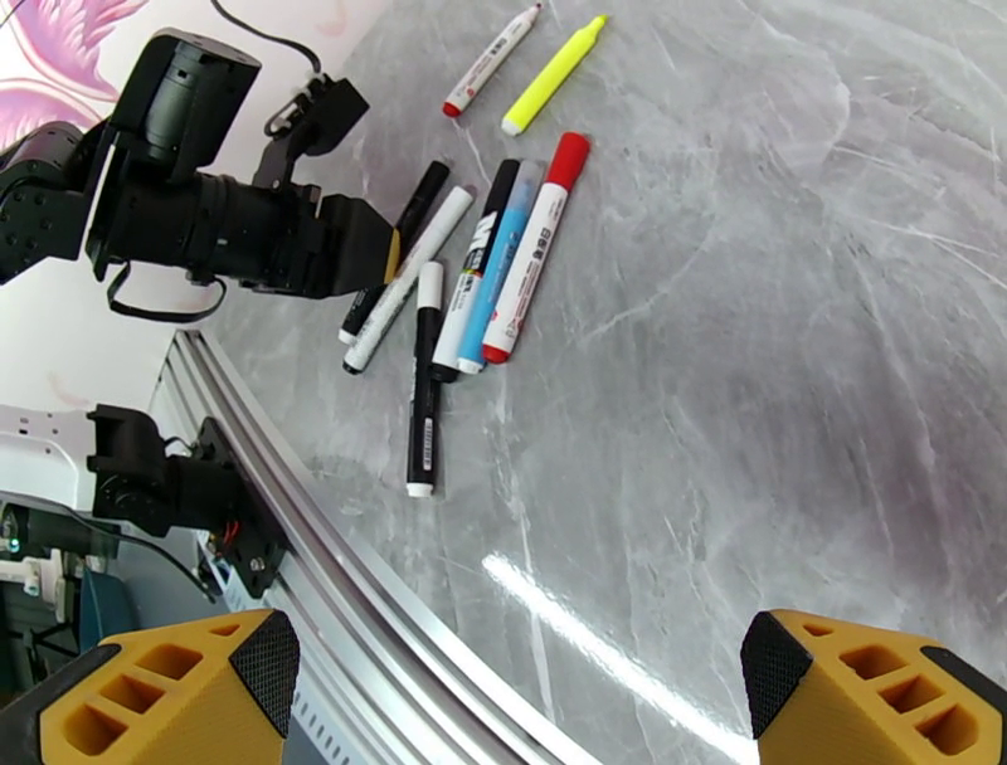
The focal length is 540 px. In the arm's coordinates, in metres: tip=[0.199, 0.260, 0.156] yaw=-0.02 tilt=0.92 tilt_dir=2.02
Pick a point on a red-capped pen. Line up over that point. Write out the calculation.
Red-capped pen: pixel (539, 240)
Where the gripper would land: (699, 585)
Gap right in the image ~ -0.067 m
Gap up in the image ~ 0.183 m
Image right, in the arm's axes = (cos(yaw), sin(yaw)) = (cos(-0.02), sin(-0.02)) = (1.000, -0.020)
Image up, in the arm's axes = (-sin(yaw), cos(yaw)) = (0.020, 1.000)
Move = gap right * image right + gap up * image up = -0.067 * (1.000, -0.020) + 0.183 * (0.020, 1.000) = (-0.063, 0.184) m
New position = tip + move = (0.199, 0.260) + (-0.063, 0.184) = (0.136, 0.444) m
Distance to move = sqrt((-0.063)**2 + 0.184**2) = 0.194 m
Lined up before moving (within 0.02 m)? 0.194 >= 0.02, so no
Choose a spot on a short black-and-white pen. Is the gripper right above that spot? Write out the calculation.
Short black-and-white pen: pixel (426, 376)
Where the gripper would land: (699, 585)
Gap right in the image ~ -0.144 m
Gap up in the image ~ 0.119 m
Image right, in the arm's axes = (cos(yaw), sin(yaw)) = (cos(-0.02), sin(-0.02)) = (1.000, -0.020)
Image up, in the arm's axes = (-sin(yaw), cos(yaw)) = (0.020, 1.000)
Move = gap right * image right + gap up * image up = -0.144 * (1.000, -0.020) + 0.119 * (0.020, 1.000) = (-0.142, 0.122) m
New position = tip + move = (0.199, 0.260) + (-0.142, 0.122) = (0.057, 0.382) m
Distance to move = sqrt((-0.142)**2 + 0.122**2) = 0.187 m
Lined up (within 0.02 m)? 0.187 >= 0.02, so no
